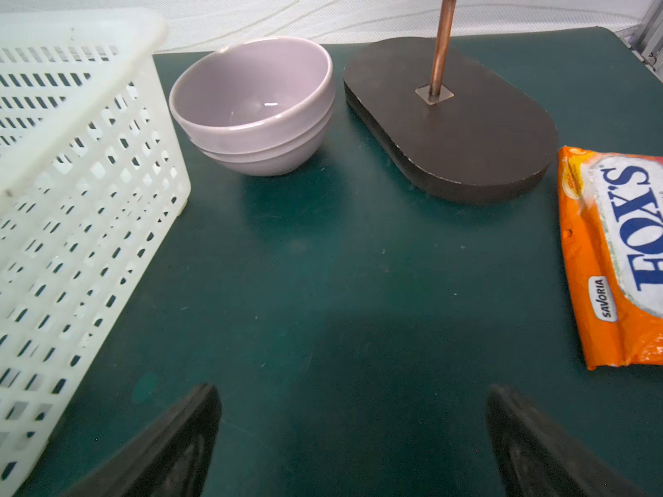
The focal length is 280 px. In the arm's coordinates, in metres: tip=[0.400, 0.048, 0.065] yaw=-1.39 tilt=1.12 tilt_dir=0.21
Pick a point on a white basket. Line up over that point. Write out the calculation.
White basket: at (66, 182)
Going straight down, the gripper lands at: (355, 424)
Gap right in the picture ~ -0.121 m
Gap up in the picture ~ 0.075 m
Picture right, in the arm's axes = (cos(yaw), sin(yaw)) = (cos(-1.39), sin(-1.39)) = (0.180, -0.984)
Picture up, in the arm's axes = (-sin(yaw), cos(yaw)) = (0.984, 0.180)
Move = gap right * picture right + gap up * picture up = -0.121 * (0.180, -0.984) + 0.075 * (0.984, 0.180) = (0.052, 0.133) m
New position = tip + move = (0.400, 0.048) + (0.052, 0.133) = (0.452, 0.181) m
Length of the move = sqrt(0.052**2 + 0.133**2) = 0.143 m
Lined up before moving (within 0.02 m)? 0.143 >= 0.02, so no
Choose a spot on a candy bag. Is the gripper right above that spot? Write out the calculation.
Candy bag: at (646, 211)
Going straight down, the gripper lands at: (355, 424)
Gap right in the picture ~ 0.167 m
Gap up in the picture ~ 0.092 m
Picture right, in the arm's axes = (cos(yaw), sin(yaw)) = (cos(-1.39), sin(-1.39)) = (0.180, -0.984)
Picture up, in the arm's axes = (-sin(yaw), cos(yaw)) = (0.984, 0.180)
Move = gap right * picture right + gap up * picture up = 0.167 * (0.180, -0.984) + 0.092 * (0.984, 0.180) = (0.121, -0.148) m
New position = tip + move = (0.400, 0.048) + (0.121, -0.148) = (0.521, -0.100) m
Length of the move = sqrt(0.121**2 + (-0.148)**2) = 0.191 m
Lined up (within 0.02 m)? 0.191 >= 0.02, so no
